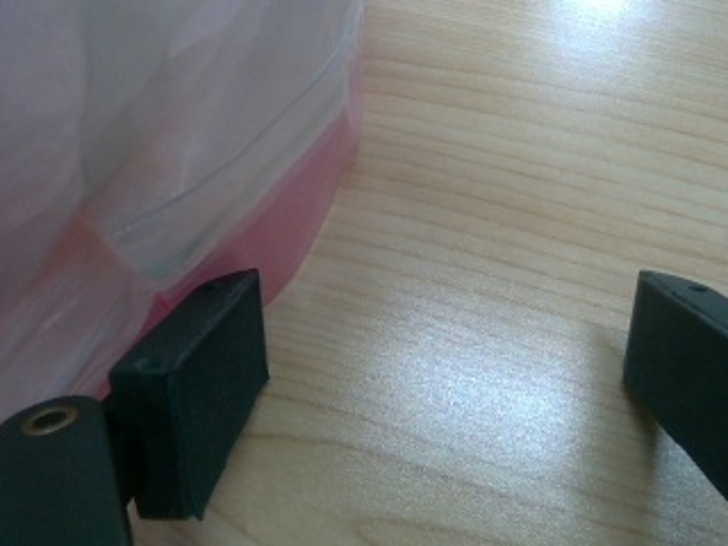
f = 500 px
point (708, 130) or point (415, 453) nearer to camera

point (415, 453)

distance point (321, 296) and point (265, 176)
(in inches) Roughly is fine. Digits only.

1

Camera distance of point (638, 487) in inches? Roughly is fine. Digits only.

3

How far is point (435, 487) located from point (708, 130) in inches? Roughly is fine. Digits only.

5

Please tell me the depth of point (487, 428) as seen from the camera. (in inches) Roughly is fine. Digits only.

4

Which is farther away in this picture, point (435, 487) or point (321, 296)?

point (321, 296)

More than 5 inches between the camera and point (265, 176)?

Nope.

